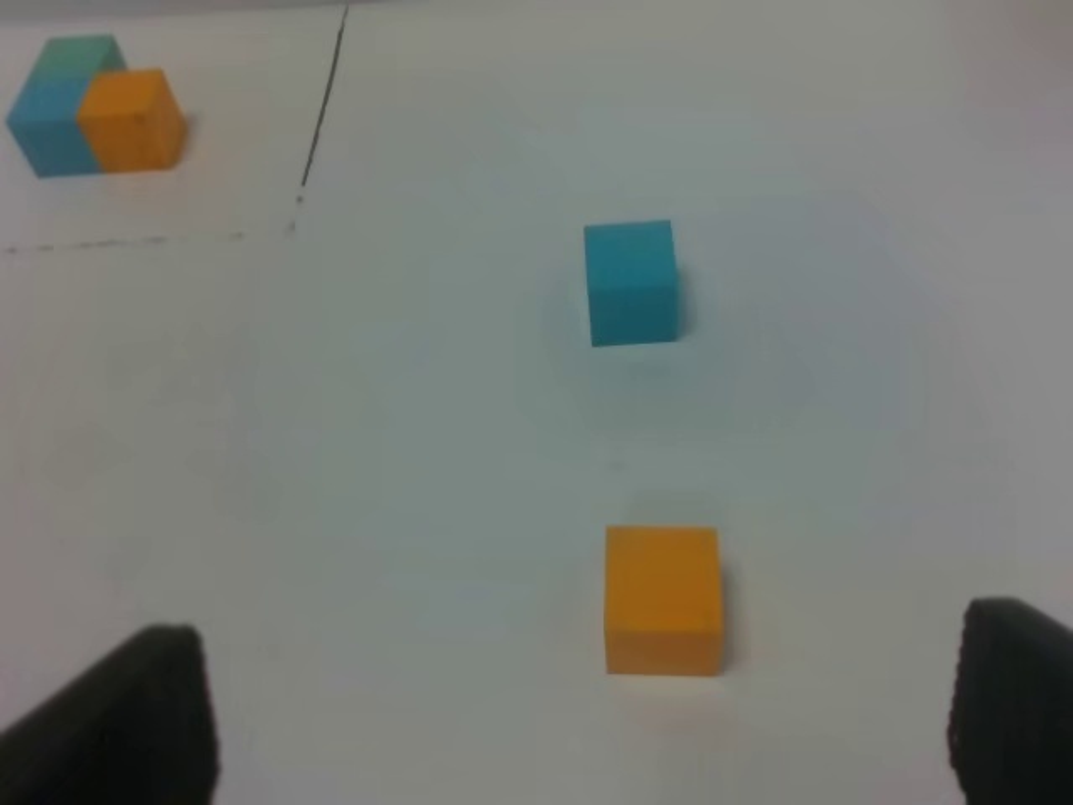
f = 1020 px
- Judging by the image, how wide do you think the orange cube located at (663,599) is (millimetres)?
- 39 mm
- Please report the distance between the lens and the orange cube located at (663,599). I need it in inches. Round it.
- 14 in
